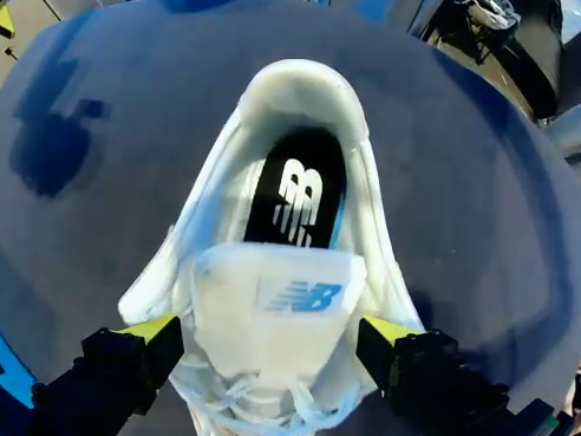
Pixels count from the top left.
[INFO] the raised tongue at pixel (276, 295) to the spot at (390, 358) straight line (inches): 2.1
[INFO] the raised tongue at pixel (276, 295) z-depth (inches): 4.0
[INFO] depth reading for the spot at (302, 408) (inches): 3.7
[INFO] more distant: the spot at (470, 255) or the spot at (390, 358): spot at (470, 255)
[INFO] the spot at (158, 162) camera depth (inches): 8.1
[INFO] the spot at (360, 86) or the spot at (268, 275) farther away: spot at (360, 86)
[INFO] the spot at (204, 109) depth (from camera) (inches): 8.5
